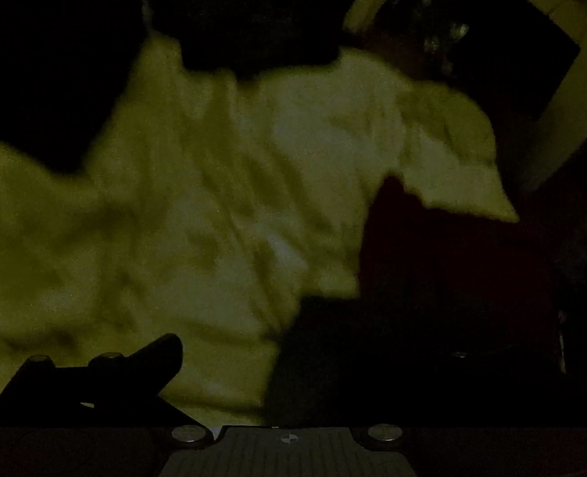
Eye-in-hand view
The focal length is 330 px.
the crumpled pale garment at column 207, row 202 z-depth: 30.5 cm
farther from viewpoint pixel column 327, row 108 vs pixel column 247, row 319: pixel column 327, row 108
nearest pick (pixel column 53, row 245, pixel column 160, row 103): pixel column 53, row 245
